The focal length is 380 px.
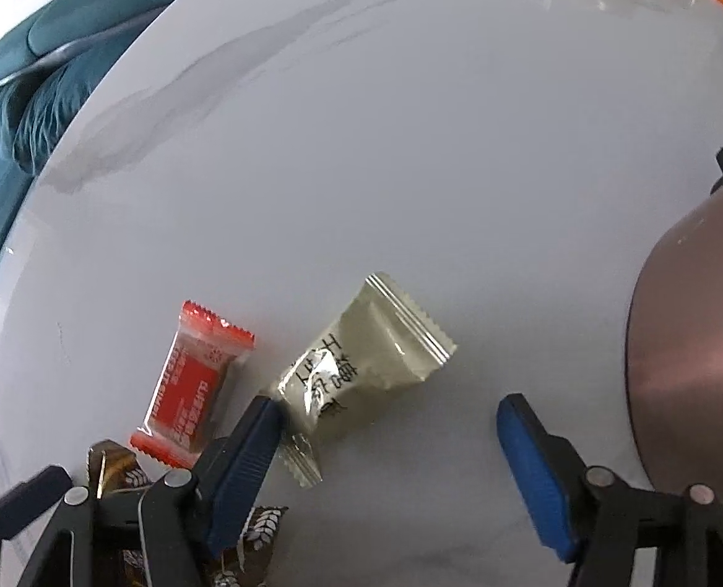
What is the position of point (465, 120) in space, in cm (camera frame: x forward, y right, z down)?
(15.7, 4.7, -8.0)

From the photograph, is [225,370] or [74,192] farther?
[74,192]

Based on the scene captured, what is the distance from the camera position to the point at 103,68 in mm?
568

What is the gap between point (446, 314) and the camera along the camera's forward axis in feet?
0.430

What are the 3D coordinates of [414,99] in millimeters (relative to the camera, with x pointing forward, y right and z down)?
(165, 24, -93)

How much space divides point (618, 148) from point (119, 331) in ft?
0.821

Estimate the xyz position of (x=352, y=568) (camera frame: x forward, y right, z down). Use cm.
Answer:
(10.7, -0.5, 9.6)

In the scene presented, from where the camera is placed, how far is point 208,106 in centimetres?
18.5

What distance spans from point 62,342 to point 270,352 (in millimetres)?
125

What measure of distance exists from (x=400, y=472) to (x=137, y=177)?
194 mm

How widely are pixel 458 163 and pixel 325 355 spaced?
0.100 m

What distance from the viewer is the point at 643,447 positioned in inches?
4.02

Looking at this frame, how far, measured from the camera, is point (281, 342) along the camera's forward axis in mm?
136

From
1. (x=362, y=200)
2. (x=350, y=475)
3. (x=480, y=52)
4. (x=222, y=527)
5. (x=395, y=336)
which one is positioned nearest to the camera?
(x=222, y=527)

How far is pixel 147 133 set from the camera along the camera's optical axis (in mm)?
188

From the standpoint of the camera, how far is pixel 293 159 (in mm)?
162

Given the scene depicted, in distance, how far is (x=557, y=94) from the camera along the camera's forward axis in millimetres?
158

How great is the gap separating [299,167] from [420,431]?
11.9 centimetres

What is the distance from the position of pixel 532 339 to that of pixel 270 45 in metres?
0.222

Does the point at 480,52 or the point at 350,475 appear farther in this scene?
the point at 480,52

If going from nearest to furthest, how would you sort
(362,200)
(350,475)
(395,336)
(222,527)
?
1. (222,527)
2. (395,336)
3. (350,475)
4. (362,200)

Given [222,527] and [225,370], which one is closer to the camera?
[222,527]

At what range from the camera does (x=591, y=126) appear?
0.149m
